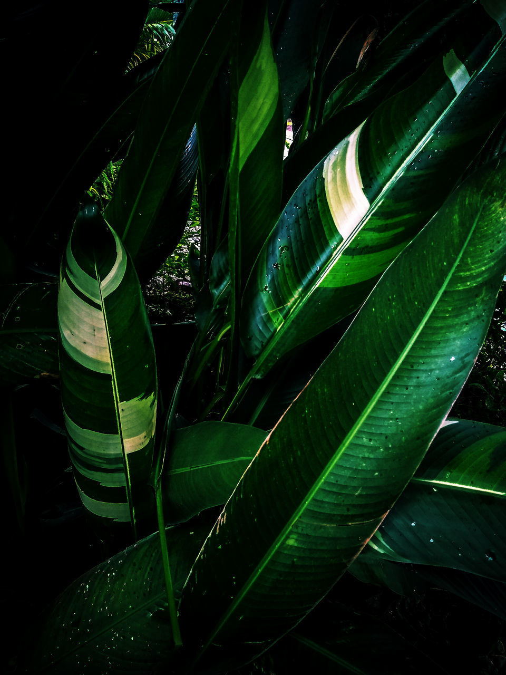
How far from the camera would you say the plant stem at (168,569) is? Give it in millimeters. 517 millimeters
